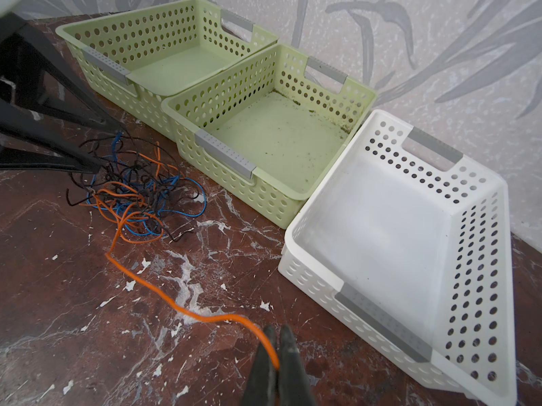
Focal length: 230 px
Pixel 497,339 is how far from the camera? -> roughly 0.200 m
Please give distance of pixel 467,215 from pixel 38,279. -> roughly 0.547 m
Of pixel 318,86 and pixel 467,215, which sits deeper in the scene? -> pixel 318,86
